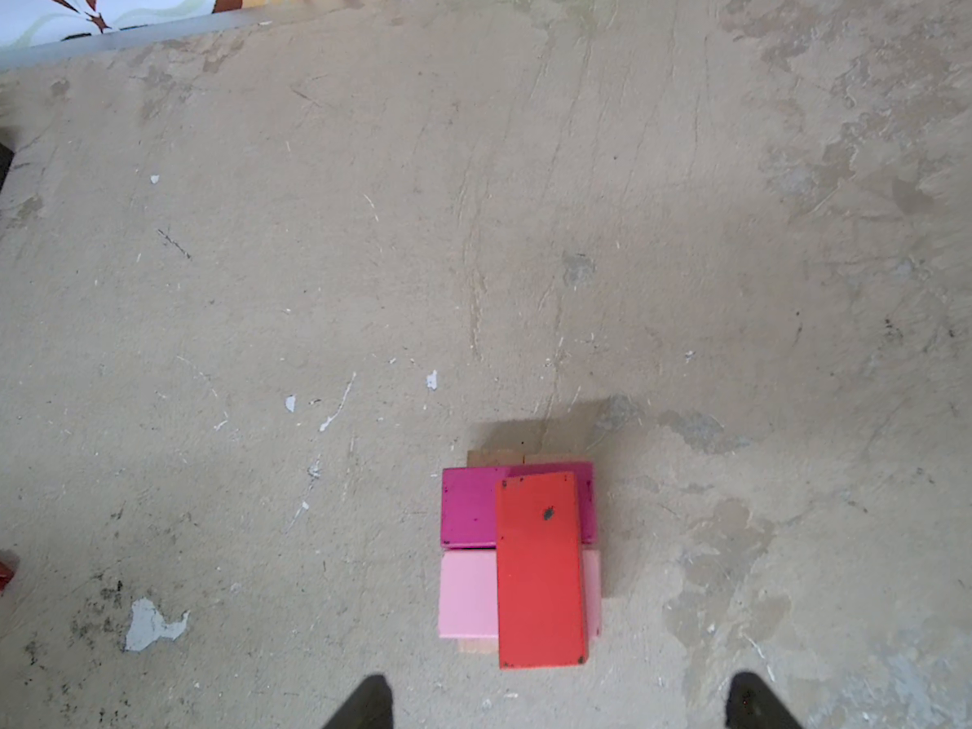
Side of the pale pink block at pixel column 469, row 571 the gripper is on (as seen in the image): right
Going from the red block at pixel column 539, row 500 to the pale pink block at pixel column 469, row 571 in camera left/right, up/down and forward/back terms: 3 centimeters left, 3 centimeters down and 1 centimeter forward.
